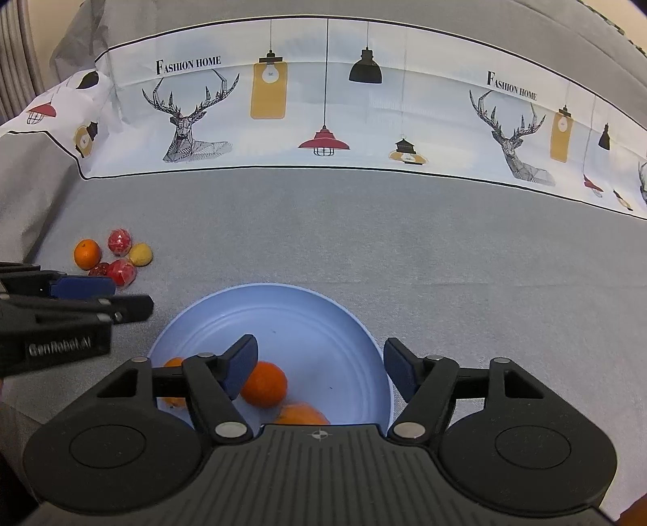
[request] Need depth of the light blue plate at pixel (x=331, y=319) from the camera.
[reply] The light blue plate at pixel (x=331, y=319) sits about 254 millimeters away.
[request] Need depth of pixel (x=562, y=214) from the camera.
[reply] Pixel (x=562, y=214) sits about 389 millimeters away.
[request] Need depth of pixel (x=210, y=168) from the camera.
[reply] Pixel (x=210, y=168) sits about 421 millimeters away.
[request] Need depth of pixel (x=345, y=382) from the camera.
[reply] Pixel (x=345, y=382) sits about 231 millimeters away.
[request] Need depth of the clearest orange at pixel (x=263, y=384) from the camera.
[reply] The clearest orange at pixel (x=263, y=384) sits about 205 millimeters away.
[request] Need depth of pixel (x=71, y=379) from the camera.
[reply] Pixel (x=71, y=379) sits about 210 millimeters away.
